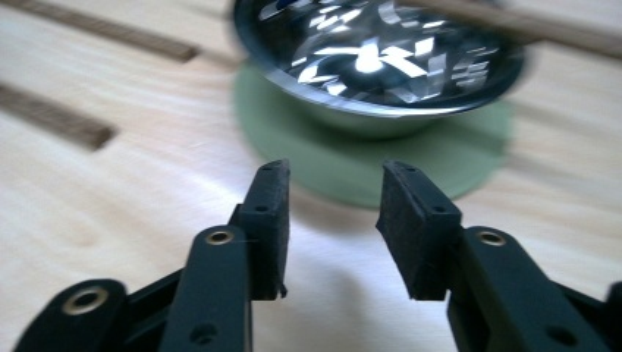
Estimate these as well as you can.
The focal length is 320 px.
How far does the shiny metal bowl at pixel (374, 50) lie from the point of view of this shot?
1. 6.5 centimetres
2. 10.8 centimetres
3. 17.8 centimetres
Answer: 3
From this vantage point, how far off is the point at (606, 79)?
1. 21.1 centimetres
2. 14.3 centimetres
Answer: 1
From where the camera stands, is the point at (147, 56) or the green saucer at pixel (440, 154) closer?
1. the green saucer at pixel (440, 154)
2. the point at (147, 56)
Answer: 1
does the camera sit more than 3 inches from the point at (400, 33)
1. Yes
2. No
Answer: 1
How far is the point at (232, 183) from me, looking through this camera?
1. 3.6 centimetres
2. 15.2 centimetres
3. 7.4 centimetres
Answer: 2
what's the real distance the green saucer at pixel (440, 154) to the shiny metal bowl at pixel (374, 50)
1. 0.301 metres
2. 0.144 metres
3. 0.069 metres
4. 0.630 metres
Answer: 3
